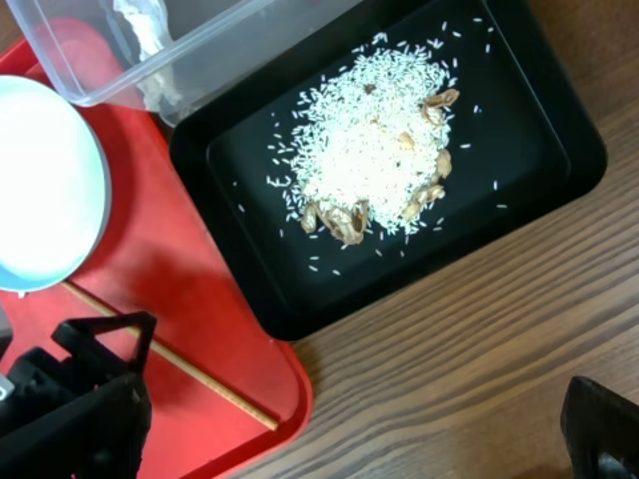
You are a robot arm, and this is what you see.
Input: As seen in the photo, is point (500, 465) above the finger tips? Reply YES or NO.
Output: NO.
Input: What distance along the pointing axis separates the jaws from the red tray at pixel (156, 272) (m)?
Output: That'd be 0.258m.
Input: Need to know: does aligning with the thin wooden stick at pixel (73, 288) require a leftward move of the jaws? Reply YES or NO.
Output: YES.
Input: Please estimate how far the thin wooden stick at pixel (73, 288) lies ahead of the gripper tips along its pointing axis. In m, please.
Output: The thin wooden stick at pixel (73, 288): 0.262m.
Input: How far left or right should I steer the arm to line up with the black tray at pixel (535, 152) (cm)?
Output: Looks like 13.2cm right.
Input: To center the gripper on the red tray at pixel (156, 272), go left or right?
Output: Hmm, left.
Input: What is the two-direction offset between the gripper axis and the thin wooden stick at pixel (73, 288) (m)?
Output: Move the gripper 0.258m left and 0.132m down.
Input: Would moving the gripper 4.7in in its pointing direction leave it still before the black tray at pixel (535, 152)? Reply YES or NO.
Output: YES.
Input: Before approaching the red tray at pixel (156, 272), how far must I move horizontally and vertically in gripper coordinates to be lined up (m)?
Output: Move the gripper 0.176m left and 0.112m down.
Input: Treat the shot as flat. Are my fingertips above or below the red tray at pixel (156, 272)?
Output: In the shot, the fingertips are below the red tray at pixel (156, 272).
